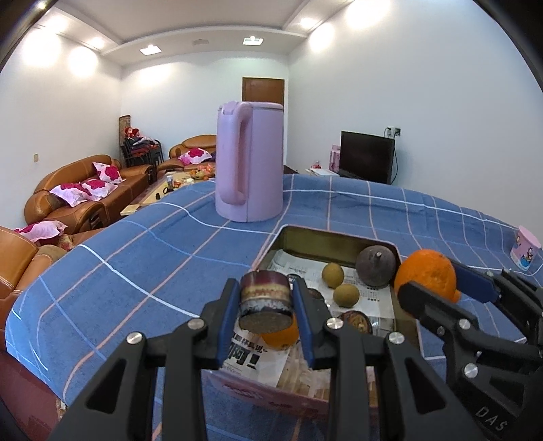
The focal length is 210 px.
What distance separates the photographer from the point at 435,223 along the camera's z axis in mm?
350

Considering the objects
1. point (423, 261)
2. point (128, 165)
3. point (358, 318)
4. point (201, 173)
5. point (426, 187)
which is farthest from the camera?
point (128, 165)

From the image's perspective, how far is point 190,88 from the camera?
3.20m

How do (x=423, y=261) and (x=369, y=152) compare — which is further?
(x=369, y=152)

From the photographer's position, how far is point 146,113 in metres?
3.17

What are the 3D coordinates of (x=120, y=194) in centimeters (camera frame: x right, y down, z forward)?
(-161.4, -41.7, 187.3)

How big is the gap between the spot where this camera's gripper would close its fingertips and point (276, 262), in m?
0.13

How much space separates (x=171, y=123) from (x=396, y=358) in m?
4.45

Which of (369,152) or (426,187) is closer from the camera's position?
(426,187)

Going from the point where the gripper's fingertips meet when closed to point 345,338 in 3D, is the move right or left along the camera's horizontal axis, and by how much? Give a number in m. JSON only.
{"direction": "right", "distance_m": 0.030}

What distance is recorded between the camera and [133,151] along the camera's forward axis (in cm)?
302.3

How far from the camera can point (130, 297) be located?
0.604 ft

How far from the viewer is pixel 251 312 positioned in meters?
0.10

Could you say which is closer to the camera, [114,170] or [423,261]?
[423,261]

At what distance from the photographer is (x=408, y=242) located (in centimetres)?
31.2

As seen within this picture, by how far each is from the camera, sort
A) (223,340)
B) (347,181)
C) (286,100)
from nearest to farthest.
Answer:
(223,340)
(347,181)
(286,100)

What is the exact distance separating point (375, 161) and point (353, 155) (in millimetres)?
330

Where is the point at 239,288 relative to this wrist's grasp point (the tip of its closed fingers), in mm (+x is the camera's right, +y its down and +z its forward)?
(-15, -1, -11)

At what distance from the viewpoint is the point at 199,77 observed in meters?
3.13

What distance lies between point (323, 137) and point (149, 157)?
9.674 ft

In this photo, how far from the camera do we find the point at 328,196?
1.420 feet

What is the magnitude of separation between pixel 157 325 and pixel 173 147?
3.91 meters

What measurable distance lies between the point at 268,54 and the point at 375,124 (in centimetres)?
326.8

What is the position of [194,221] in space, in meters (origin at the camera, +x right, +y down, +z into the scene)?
(-0.126, -0.018, 0.355)

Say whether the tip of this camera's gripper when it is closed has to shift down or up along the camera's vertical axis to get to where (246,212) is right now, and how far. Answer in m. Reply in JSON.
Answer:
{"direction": "up", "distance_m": 0.070}

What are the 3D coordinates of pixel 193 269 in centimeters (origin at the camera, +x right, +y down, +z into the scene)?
(-9.0, 4.7, 24.8)

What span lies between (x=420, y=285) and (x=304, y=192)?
385mm
